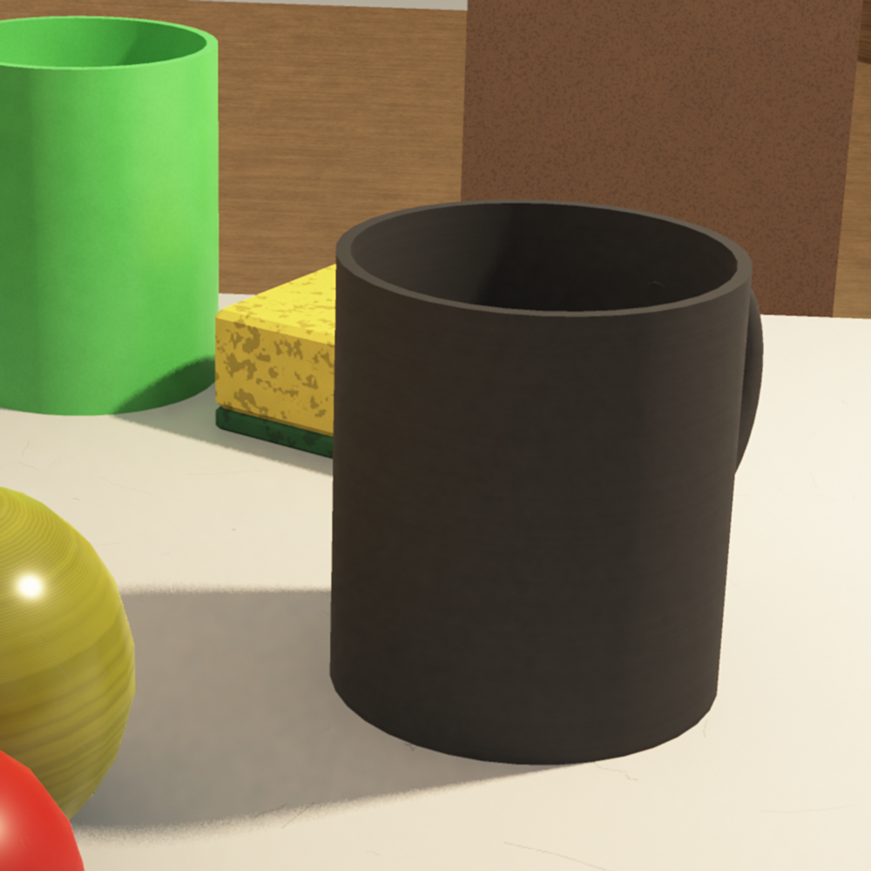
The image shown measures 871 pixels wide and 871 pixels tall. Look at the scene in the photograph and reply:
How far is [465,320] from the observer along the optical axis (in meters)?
0.42

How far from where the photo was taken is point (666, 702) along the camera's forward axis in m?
0.46

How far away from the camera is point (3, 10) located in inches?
183.98

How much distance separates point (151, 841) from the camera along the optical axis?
1.384ft

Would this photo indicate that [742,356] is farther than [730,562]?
No

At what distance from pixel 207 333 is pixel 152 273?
0.106 ft

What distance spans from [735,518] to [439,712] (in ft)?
0.49

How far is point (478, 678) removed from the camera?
448 mm

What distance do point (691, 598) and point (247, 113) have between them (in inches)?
136.23

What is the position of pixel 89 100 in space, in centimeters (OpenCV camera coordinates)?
(-9.3, -9.0, 60.2)

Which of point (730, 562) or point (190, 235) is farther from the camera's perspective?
point (190, 235)

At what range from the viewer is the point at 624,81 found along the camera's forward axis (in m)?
1.69

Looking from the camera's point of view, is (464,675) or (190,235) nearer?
(464,675)

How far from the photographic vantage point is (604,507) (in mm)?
435

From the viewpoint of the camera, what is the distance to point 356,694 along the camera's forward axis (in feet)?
1.54

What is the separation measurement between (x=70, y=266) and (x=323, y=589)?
141 millimetres

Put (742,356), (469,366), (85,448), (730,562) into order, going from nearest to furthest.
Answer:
1. (469,366)
2. (742,356)
3. (730,562)
4. (85,448)

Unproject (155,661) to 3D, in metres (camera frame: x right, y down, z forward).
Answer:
(-0.061, 0.049, 0.492)

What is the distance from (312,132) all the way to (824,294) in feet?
6.84

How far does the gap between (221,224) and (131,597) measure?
2694mm

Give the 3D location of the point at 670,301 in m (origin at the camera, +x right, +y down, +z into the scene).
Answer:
(0.051, -0.029, 0.490)

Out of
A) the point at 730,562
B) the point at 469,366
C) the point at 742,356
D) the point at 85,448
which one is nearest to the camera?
the point at 469,366

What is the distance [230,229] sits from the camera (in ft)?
10.37
